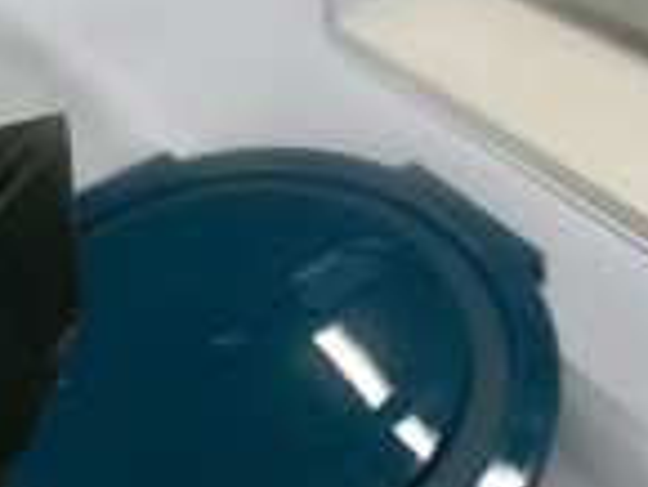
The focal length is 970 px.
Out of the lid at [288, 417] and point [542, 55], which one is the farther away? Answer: In this photo, of the lid at [288, 417] and point [542, 55], the more distant one is point [542, 55].
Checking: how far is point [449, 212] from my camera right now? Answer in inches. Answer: From where the picture was taken, point [449, 212] is about 9.9in away.
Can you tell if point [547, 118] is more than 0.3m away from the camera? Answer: Yes.
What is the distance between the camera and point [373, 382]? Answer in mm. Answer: The range from the camera to point [373, 382] is 213mm.
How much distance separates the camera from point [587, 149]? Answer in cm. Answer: The z-distance from the camera to point [587, 149] is 35.3cm.
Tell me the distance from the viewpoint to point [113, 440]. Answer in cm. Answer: Point [113, 440] is at a depth of 20.7cm.
